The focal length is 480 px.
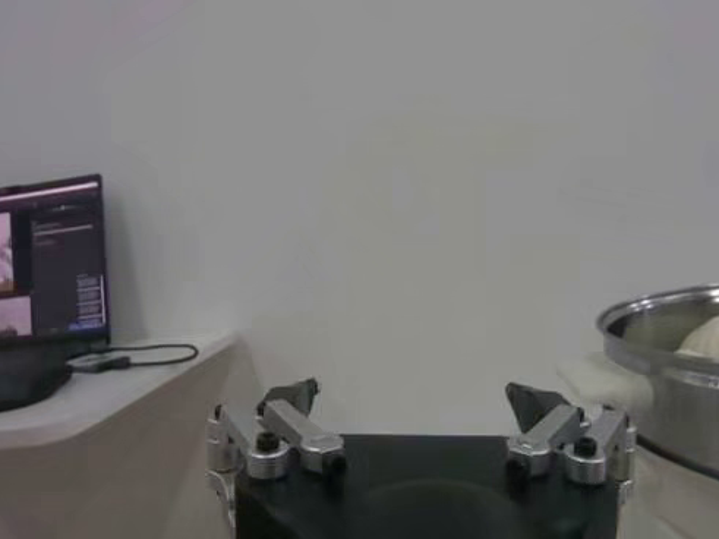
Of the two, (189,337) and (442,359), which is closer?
(442,359)

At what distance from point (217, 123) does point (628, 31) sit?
22.90 inches

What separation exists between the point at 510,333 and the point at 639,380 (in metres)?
0.35

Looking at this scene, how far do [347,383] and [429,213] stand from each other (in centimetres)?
27.5

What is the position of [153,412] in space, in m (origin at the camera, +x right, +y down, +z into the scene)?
(-0.322, 0.223, 0.776)

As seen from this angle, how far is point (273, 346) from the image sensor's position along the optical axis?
0.73 metres

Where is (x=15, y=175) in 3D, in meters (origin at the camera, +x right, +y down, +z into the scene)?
(-0.536, -0.148, 0.789)

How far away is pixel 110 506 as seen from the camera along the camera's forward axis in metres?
0.81

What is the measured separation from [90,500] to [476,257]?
0.74 meters

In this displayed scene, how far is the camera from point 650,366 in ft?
1.00

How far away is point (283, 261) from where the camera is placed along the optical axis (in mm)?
716

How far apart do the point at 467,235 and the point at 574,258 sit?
0.490 feet

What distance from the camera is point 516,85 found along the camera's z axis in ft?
2.09

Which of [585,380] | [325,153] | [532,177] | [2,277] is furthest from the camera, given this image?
[2,277]

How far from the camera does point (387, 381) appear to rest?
70.3 centimetres

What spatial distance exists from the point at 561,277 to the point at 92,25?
780 mm

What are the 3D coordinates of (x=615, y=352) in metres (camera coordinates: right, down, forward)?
(0.191, 0.062, 0.344)

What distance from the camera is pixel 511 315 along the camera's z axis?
0.66 meters

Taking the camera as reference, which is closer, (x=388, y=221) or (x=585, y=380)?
(x=585, y=380)

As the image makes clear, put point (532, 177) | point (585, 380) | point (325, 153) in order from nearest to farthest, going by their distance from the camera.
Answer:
1. point (585, 380)
2. point (532, 177)
3. point (325, 153)

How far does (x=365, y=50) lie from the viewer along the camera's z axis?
673 millimetres

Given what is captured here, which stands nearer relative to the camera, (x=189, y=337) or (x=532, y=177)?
(x=532, y=177)

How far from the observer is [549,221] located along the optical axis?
0.64 meters
